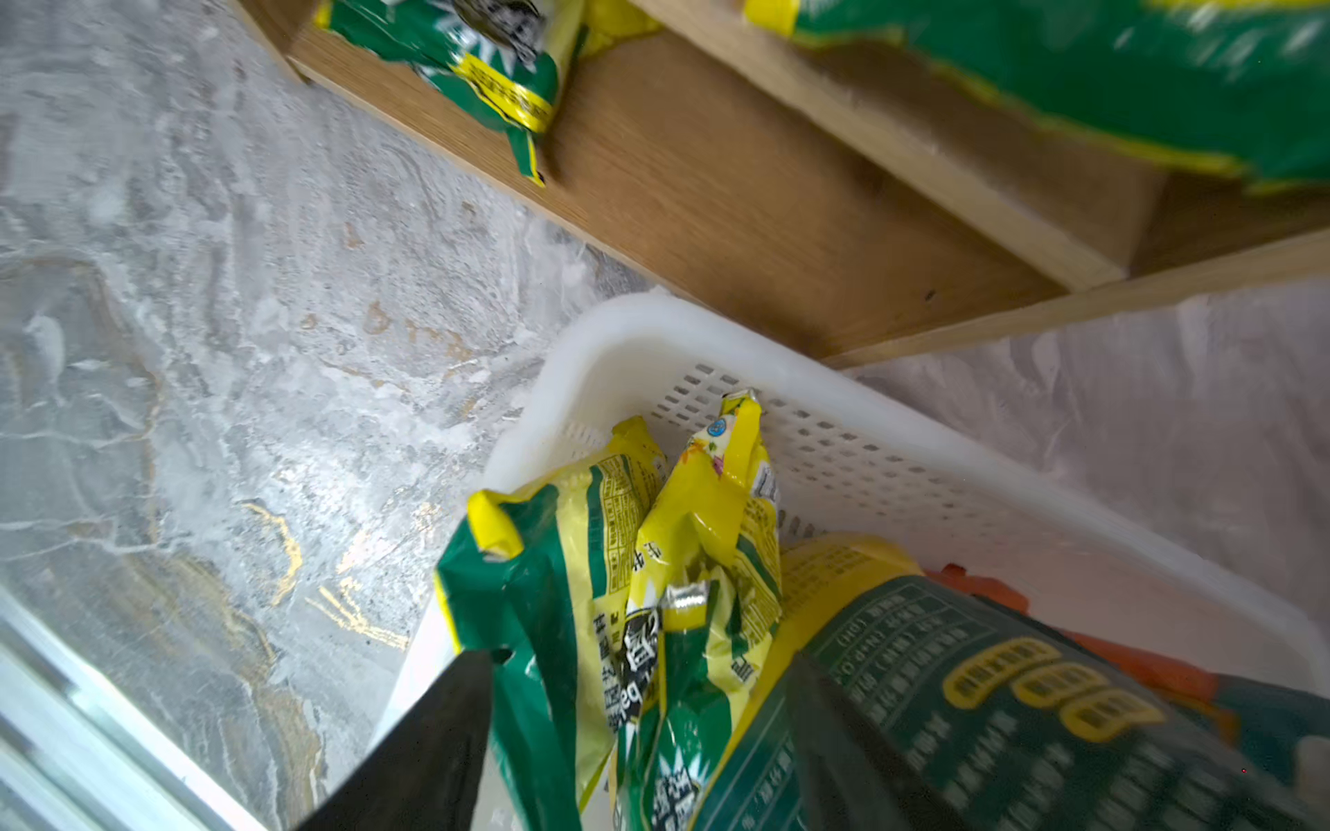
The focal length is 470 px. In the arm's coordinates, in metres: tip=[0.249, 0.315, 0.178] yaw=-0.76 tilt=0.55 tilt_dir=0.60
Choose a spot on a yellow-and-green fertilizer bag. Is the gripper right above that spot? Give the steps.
Yellow-and-green fertilizer bag: at (704, 590)
Spot straight below the gripper: (618, 575)
Offset right in the image ≈ 0.028 m
Offset up in the image ≈ -0.001 m
Image right, in the arm's axes = (cos(yaw), sin(yaw)) = (cos(-0.76), sin(-0.76)) = (0.725, -0.689)
Image up, in the arm's axes = (-sin(yaw), cos(yaw)) = (0.689, 0.725)
Move = offset right × image right + offset up × image up = 0.028 × (0.725, -0.689) + (-0.001) × (0.689, 0.725) = (0.020, -0.020) m
New position = tip + move = (0.249, 0.315) + (0.020, -0.020) = (0.269, 0.295) m
Length of the move = √(0.020² + (-0.020)²) = 0.028 m
Lined up (within 0.02 m)? 0.028 ≥ 0.02, so no
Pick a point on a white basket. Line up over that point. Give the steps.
White basket: at (875, 469)
Spot straight below the gripper: (618, 575)
Offset right in the image ≈ 0.115 m
Offset up in the image ≈ 0.035 m
Image right, in the arm's axes = (cos(yaw), sin(yaw)) = (cos(-0.76), sin(-0.76)) = (0.725, -0.689)
Image up, in the arm's axes = (-sin(yaw), cos(yaw)) = (0.689, 0.725)
Move = offset right × image right + offset up × image up = 0.115 × (0.725, -0.689) + 0.035 × (0.689, 0.725) = (0.107, -0.054) m
New position = tip + move = (0.249, 0.315) + (0.107, -0.054) = (0.356, 0.261) m
Length of the move = √(0.107² + (-0.054)²) = 0.120 m
Lined up to begin with (within 0.02 m)? 0.120 ≥ 0.02, so no
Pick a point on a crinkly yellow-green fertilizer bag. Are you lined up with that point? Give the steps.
Crinkly yellow-green fertilizer bag: at (537, 558)
Spot straight below the gripper: (618, 575)
Offset right in the image ≈ -0.027 m
Offset up in the image ≈ 0.011 m
Image right, in the arm's axes = (cos(yaw), sin(yaw)) = (cos(-0.76), sin(-0.76)) = (0.725, -0.689)
Image up, in the arm's axes = (-sin(yaw), cos(yaw)) = (0.689, 0.725)
Move = offset right × image right + offset up × image up = -0.027 × (0.725, -0.689) + 0.011 × (0.689, 0.725) = (-0.012, 0.027) m
New position = tip + move = (0.249, 0.315) + (-0.012, 0.027) = (0.237, 0.342) m
Length of the move = √((-0.012)² + 0.027²) = 0.030 m
Lined up (within 0.02 m)? 0.030 ≥ 0.02, so no
